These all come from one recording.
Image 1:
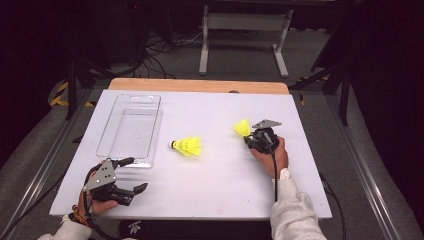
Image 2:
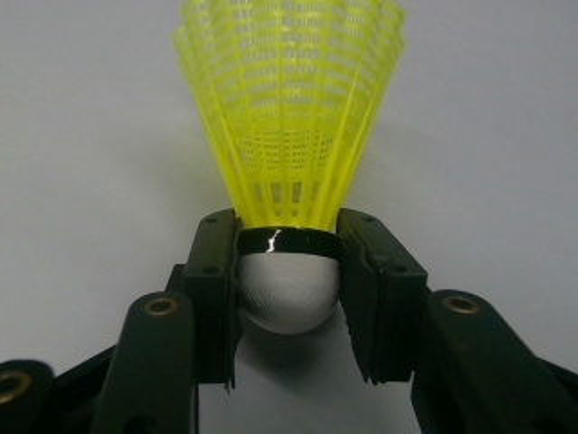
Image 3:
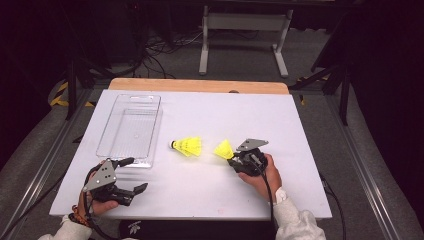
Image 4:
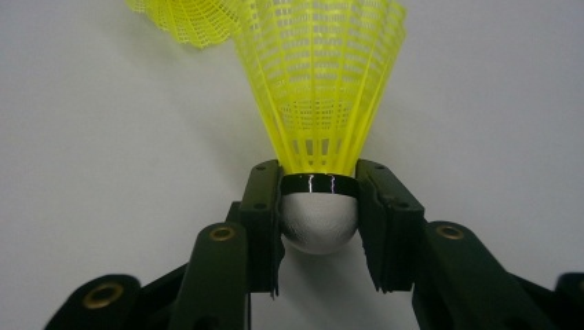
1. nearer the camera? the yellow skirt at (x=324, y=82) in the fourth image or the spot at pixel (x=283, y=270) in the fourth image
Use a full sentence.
Between the yellow skirt at (x=324, y=82) in the fourth image and the spot at pixel (x=283, y=270) in the fourth image, the lens is nearest to the yellow skirt at (x=324, y=82) in the fourth image.
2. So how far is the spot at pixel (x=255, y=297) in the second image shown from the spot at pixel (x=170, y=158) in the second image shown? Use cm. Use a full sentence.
From the spot at pixel (x=255, y=297) in the second image shown to the spot at pixel (x=170, y=158) in the second image shown it is 7.4 cm.
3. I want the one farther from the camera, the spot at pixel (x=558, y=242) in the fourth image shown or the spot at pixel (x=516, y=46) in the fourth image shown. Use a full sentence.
Comparing how far the spot at pixel (x=558, y=242) in the fourth image shown and the spot at pixel (x=516, y=46) in the fourth image shown are from the camera, the farther is the spot at pixel (x=516, y=46) in the fourth image shown.
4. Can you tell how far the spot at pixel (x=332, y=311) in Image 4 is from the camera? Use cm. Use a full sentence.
From the lens, the spot at pixel (x=332, y=311) in Image 4 is about 10.9 cm away.
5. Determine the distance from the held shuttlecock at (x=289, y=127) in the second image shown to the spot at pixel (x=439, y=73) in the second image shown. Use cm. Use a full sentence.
The spot at pixel (x=439, y=73) in the second image shown lies at a distance from the held shuttlecock at (x=289, y=127) in the second image shown of about 12.1 cm.
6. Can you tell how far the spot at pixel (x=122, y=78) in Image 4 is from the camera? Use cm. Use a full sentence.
The z-distance from the camera to the spot at pixel (x=122, y=78) in Image 4 is 15.6 cm.
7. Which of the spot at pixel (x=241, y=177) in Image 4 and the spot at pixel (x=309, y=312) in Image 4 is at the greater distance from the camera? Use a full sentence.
Comparing the spot at pixel (x=241, y=177) in Image 4 with the spot at pixel (x=309, y=312) in Image 4, the object at greater depth is the spot at pixel (x=241, y=177) in Image 4.
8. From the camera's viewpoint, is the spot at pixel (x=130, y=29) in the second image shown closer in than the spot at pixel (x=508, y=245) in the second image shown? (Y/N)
N
